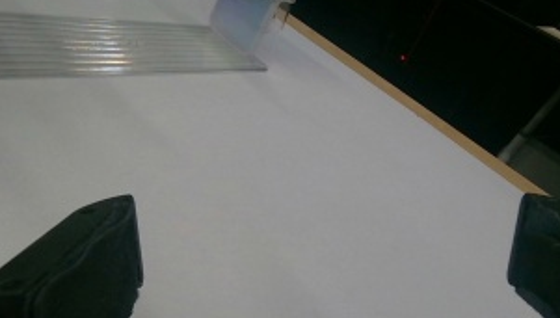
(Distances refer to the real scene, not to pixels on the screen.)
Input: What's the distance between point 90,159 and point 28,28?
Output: about 15.5 cm
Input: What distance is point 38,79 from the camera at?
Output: about 27.6 cm
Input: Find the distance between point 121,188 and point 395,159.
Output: about 23.7 cm
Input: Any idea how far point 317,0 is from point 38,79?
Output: about 135.4 cm
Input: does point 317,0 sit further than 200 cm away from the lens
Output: no
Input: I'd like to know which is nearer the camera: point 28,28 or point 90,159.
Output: point 90,159
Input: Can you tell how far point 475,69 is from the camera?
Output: about 152.4 cm
